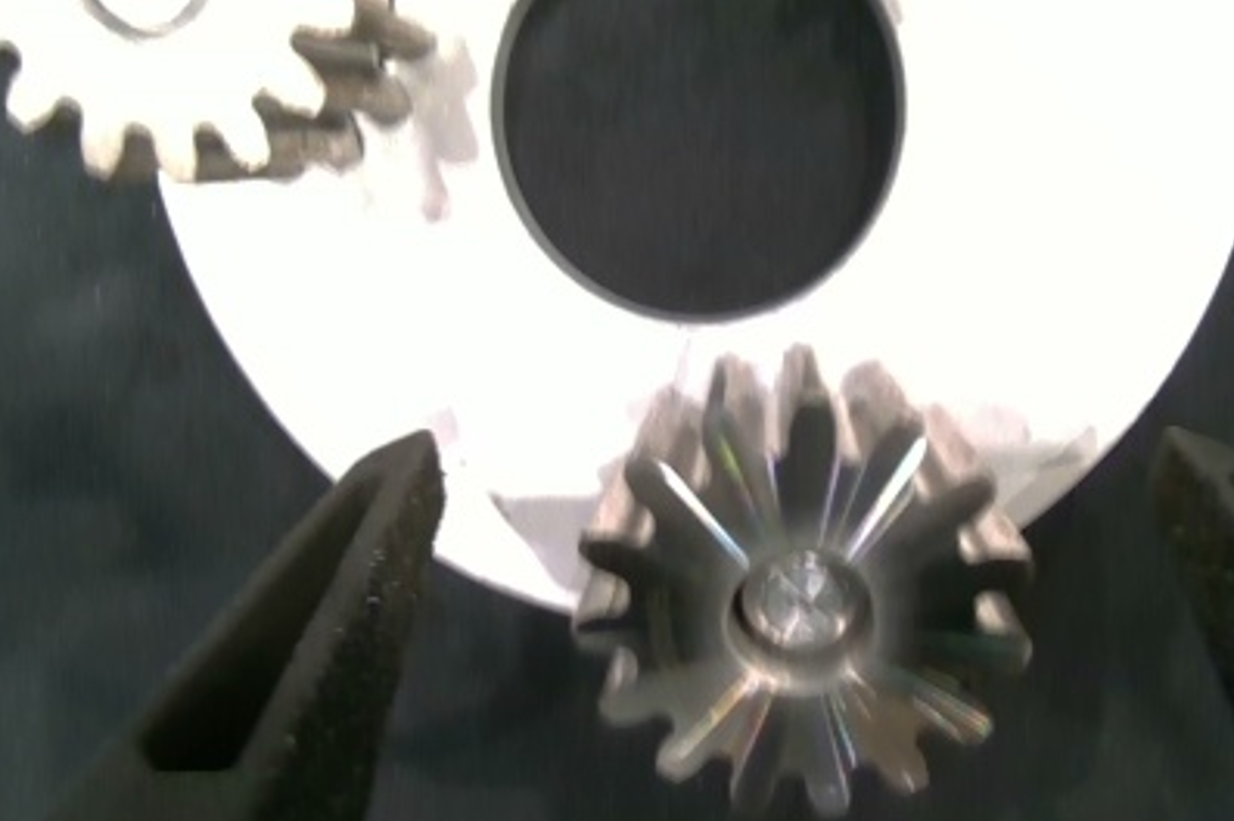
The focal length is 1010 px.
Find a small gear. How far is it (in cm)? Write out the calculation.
Position in the image: (797, 604)
Edges: (610, 487), (984, 683)
Size in the image = sqrt((984 - 610)^2 + (683 - 487)^2) = 422 px
Actual size: about 4.8 cm
Distance from the camera = focal length * actual size / size in the image = 1010 * 4.8 / 422 = 11.5 cm
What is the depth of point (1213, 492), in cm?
11.0
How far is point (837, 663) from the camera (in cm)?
11.4
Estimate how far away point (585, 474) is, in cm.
13.9
